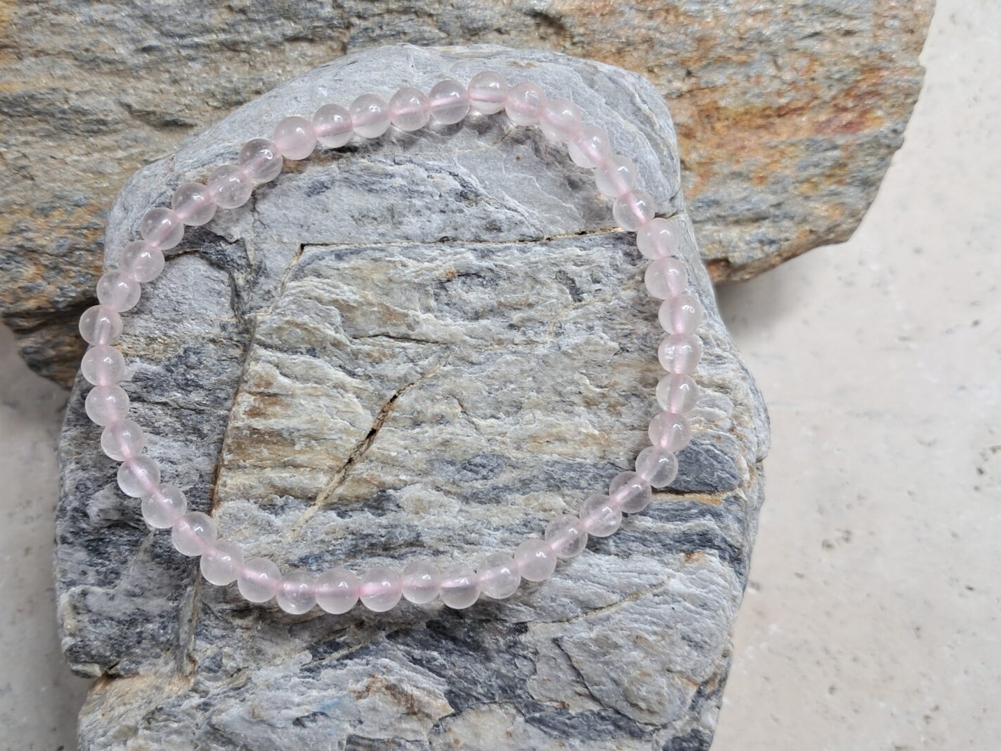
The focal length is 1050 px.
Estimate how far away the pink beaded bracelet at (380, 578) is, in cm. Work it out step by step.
Opposite edges: (78, 334), (698, 338)
Physical span: about 6.3 cm
Apparent span = sqrt((698 - 78)^2 + (338 - 334)^2) = 620 px
Distance from the camera = focal length * physical span / apparent span = 1050 * 6.3 / 620 = 10.7 cm
